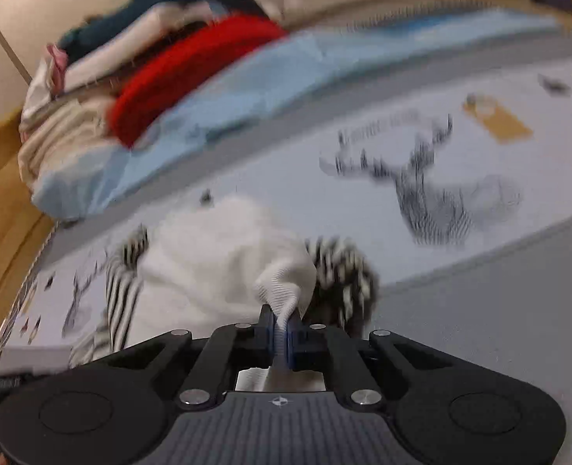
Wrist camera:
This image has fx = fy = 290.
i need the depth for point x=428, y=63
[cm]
46.3 cm.

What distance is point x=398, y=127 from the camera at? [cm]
36.3 cm.

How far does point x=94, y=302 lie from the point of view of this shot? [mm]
460 mm.

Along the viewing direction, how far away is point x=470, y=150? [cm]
27.3 cm.

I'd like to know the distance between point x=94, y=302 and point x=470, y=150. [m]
0.647 m.

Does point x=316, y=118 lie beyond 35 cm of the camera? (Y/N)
Y.

